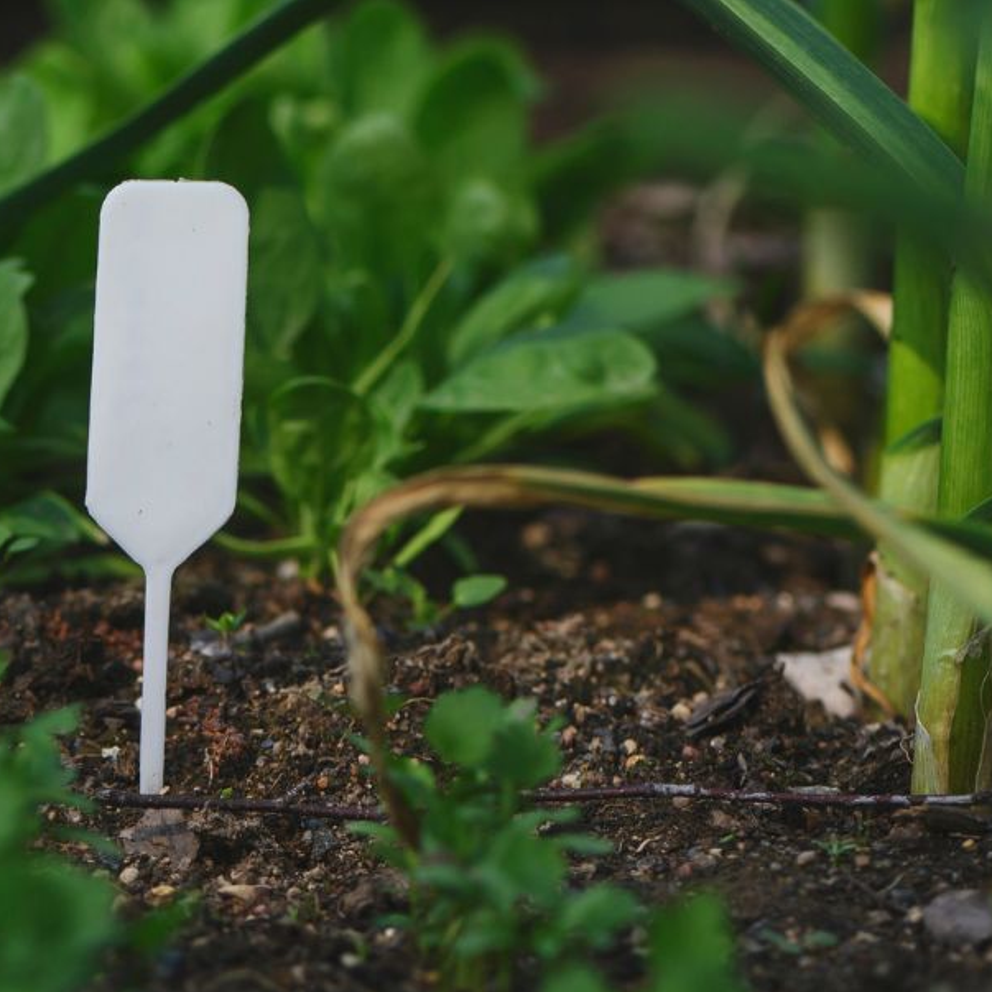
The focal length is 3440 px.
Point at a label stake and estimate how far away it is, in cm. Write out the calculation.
Position in the image: (166, 398)
Opposite edges: (147, 788), (178, 183)
Apparent span = sqrt((178 - 147)^2 + (788 - 183)^2) = 606 px
True span: about 14.2 cm
Distance = focal length * true span / apparent span = 3440 * 14.2 / 606 = 80.6 cm
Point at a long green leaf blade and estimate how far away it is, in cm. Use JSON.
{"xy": [241, 55], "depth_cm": 88.4}
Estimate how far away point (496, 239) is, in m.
1.016
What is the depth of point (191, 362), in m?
0.807
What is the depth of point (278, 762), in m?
0.834
